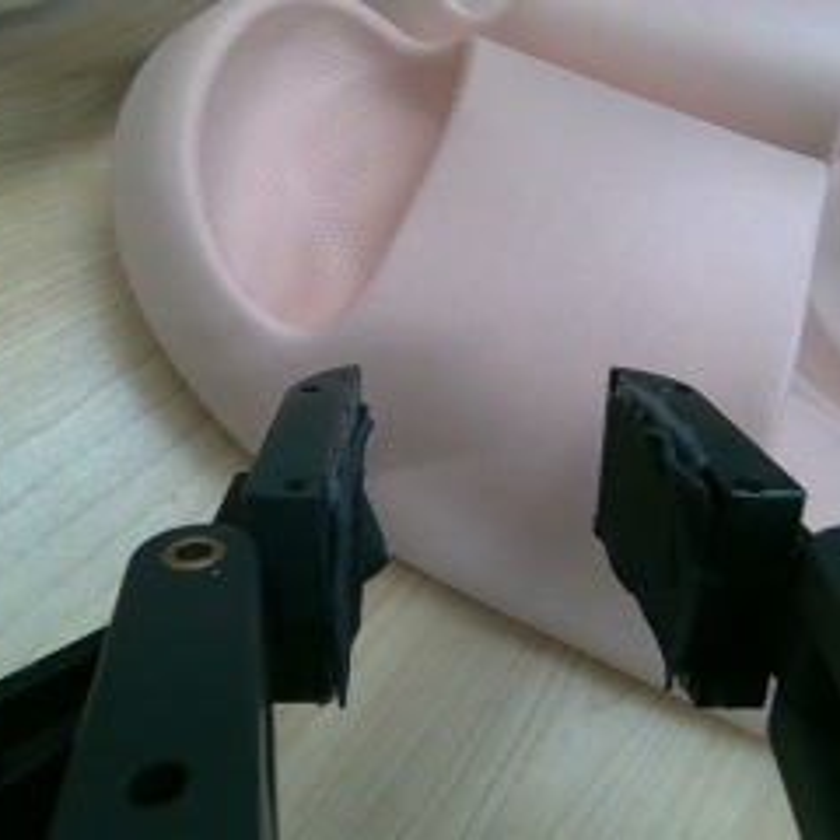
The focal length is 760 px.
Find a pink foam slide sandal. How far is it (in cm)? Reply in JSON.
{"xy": [418, 155], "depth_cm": 17.4}
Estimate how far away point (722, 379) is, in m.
0.146
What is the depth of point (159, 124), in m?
0.148
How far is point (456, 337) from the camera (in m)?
0.147
